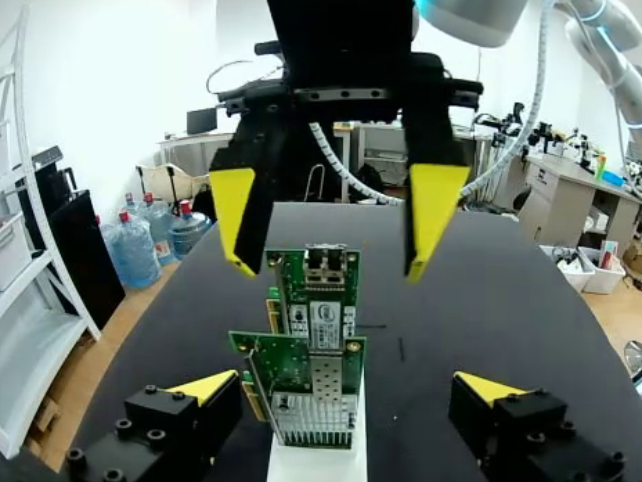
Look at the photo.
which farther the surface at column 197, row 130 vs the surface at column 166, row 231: The surface at column 197, row 130
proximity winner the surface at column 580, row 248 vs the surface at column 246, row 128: The surface at column 246, row 128
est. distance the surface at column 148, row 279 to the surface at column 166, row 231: 0.3 m
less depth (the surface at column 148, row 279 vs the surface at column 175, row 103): The surface at column 148, row 279
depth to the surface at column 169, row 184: 1.8 m
